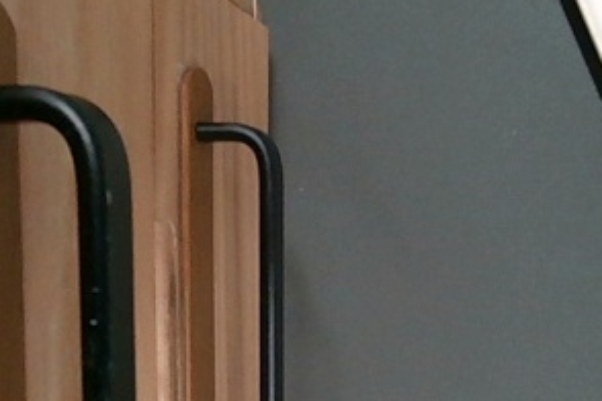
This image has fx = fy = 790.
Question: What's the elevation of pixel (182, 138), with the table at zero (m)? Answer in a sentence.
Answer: Pixel (182, 138) is 0.138m above the table.

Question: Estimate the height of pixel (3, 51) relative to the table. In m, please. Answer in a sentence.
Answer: Relative to the table, the height of pixel (3, 51) is 0.265m.

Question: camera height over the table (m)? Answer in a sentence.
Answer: The lens's height over the table is 0.420m.

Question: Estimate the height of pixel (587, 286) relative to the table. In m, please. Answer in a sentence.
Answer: Measured up from the table, pixel (587, 286) is at 0.000m.

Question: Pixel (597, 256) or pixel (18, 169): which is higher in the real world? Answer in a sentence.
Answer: The one that's higher is pixel (18, 169).

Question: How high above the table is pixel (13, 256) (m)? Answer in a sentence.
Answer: Measured up from the table, pixel (13, 256) is at 0.265m.

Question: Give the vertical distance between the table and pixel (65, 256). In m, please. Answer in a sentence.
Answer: Relative to the table, the height of pixel (65, 256) is 0.242m.

